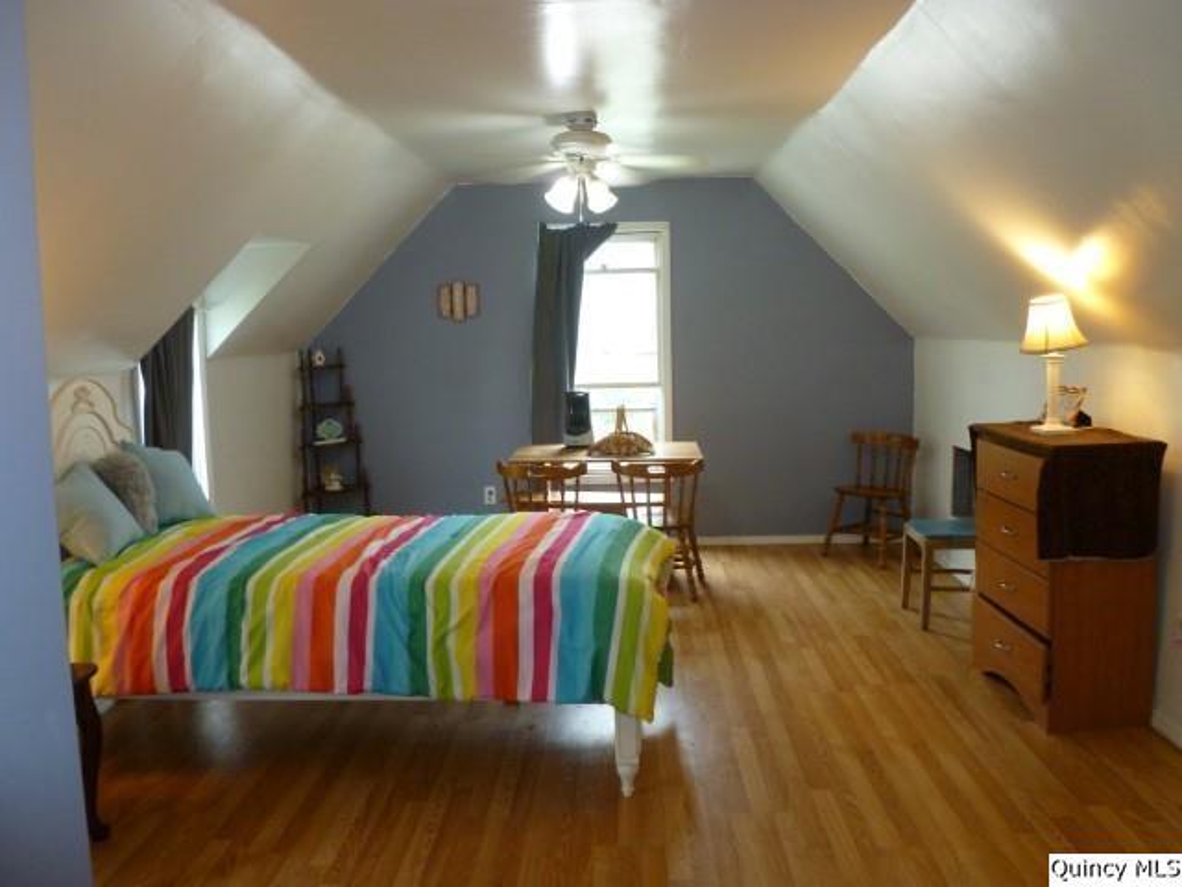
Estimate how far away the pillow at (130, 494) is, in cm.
354.3
